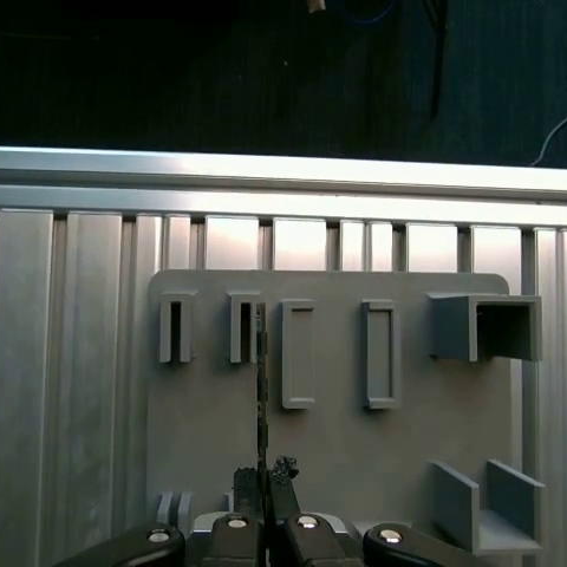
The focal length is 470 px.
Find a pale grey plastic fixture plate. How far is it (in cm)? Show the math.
Position in the image: (366, 408)
Opposite edges: (148, 409), (510, 414)
Apparent size = sqrt((510 - 148)**2 + (414 - 409)**2) = 362 px
Real size ~ 20.4 cm
Distance from the camera = focal length * real size / apparent size = 470 * 20.4 / 362 = 26.5 cm
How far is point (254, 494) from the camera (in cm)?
14.0
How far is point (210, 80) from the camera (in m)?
1.05
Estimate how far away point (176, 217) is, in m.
0.27
